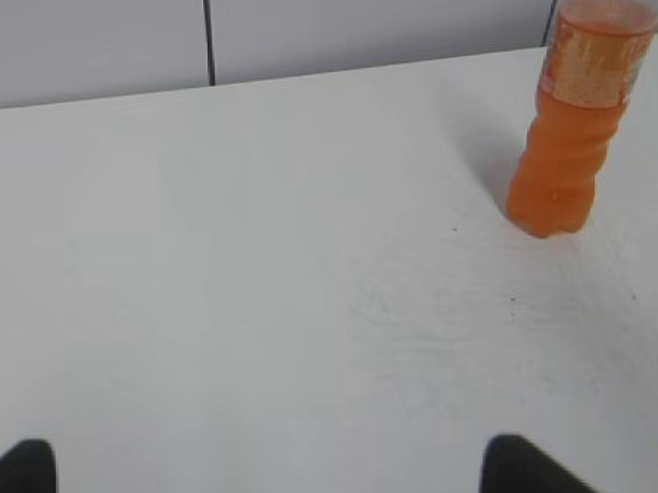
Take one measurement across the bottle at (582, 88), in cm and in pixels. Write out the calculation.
Real size ≈ 5.7 cm
Endpoints: (541, 75), (627, 104)
Apparent size = √((627 − 541)² + (104 − 75)²) = 91 px
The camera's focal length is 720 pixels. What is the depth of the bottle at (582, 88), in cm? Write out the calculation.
Depth = focal length × real size / apparent size = 720 × 5.7 / 91 = 45.1 cm
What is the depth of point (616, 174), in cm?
60.1
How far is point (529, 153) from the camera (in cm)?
53.0
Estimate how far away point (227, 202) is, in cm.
58.8
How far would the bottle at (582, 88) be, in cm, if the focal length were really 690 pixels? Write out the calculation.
Depth = focal length × real size / apparent size = 690 × 5.7 / 91 = 43.2 cm
